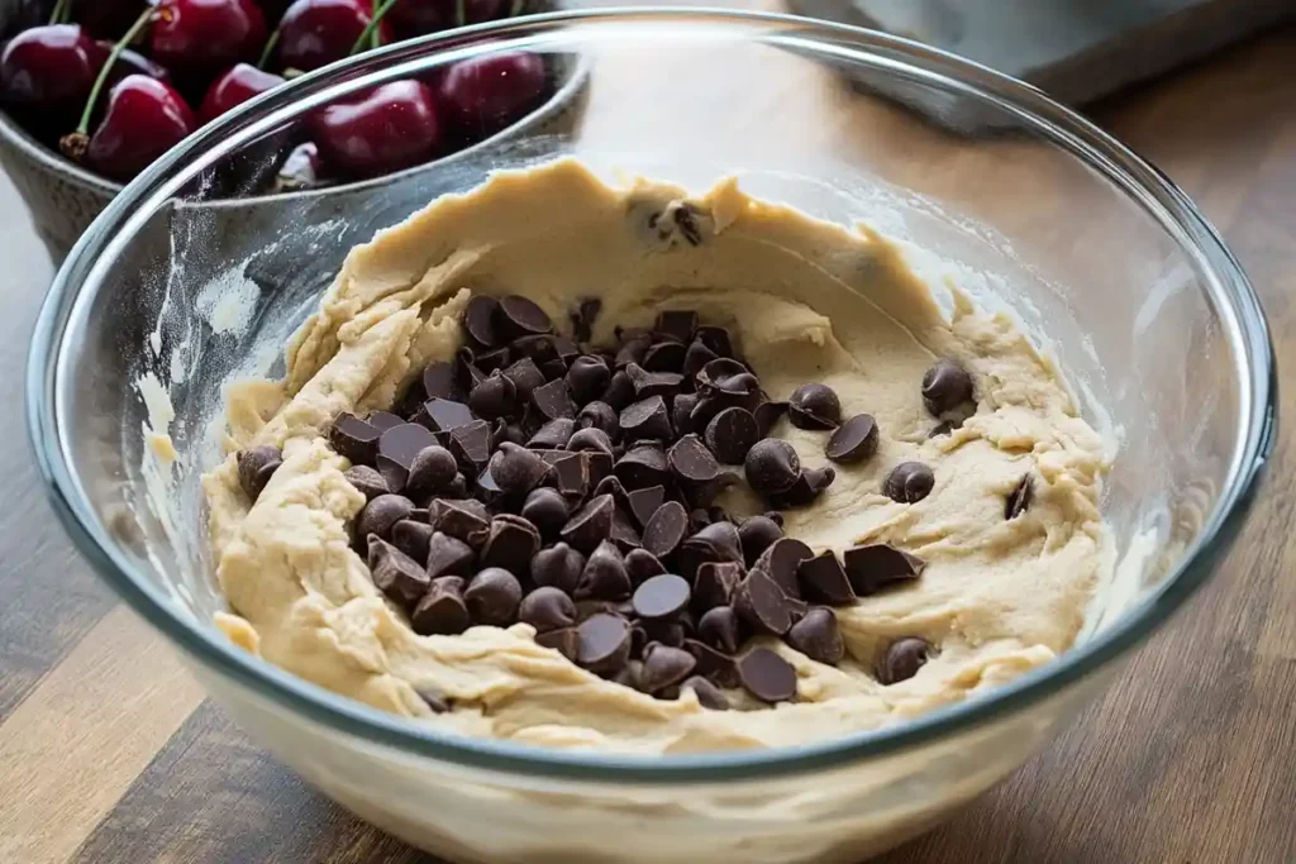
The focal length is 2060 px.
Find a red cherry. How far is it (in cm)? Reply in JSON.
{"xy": [379, 129], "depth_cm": 40.2}
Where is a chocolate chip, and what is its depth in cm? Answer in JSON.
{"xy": [880, 566], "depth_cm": 34.6}
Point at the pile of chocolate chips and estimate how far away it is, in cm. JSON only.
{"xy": [614, 502], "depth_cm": 35.9}
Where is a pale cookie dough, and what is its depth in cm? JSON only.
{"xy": [787, 342], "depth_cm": 39.3}
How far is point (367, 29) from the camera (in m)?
0.427
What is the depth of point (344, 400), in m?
0.372
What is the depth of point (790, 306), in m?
0.397
